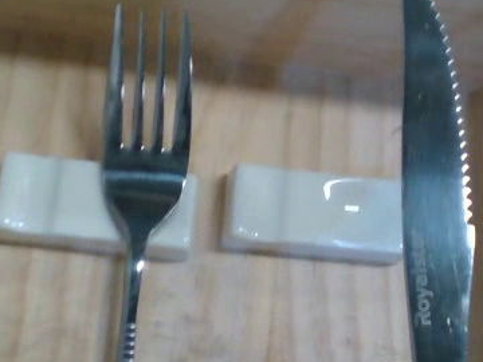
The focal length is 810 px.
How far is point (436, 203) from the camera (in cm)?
17.9
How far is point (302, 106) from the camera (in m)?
0.356
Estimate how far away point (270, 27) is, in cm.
33.1
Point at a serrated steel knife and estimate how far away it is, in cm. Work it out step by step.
Pixel: (434, 215)
Edge pixels: (403, 175), (467, 172)
Apparent size = sqrt((467 - 403)^2 + (175 - 172)^2) = 64 px
True size: about 1.4 cm
Depth = focal length * true size / apparent size = 810 * 1.4 / 64 = 17.7 cm
